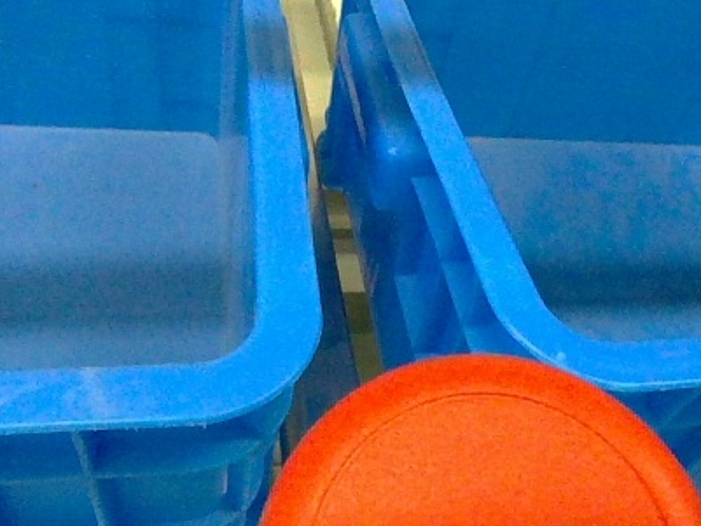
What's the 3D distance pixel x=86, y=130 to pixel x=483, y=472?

428 millimeters

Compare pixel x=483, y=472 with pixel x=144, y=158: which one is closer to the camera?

pixel x=483, y=472

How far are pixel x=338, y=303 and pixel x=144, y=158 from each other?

158 millimeters

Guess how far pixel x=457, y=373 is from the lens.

70 millimeters

